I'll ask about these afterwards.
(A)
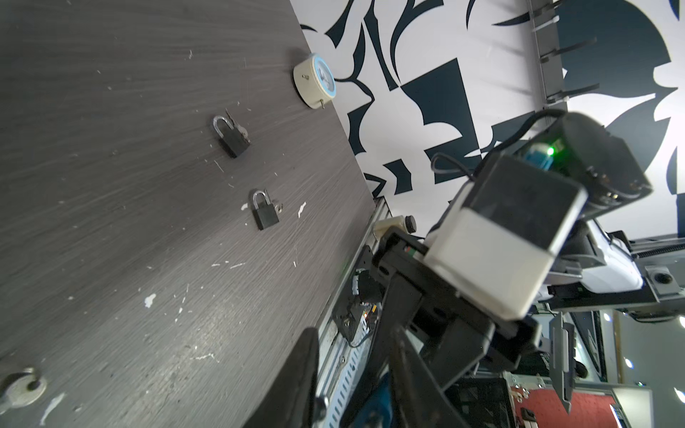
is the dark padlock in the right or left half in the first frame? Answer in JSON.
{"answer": "left"}
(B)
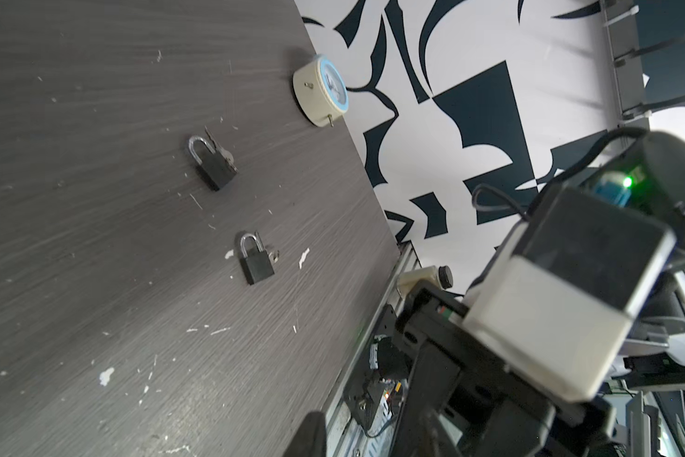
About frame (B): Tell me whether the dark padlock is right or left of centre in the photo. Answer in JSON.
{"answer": "left"}
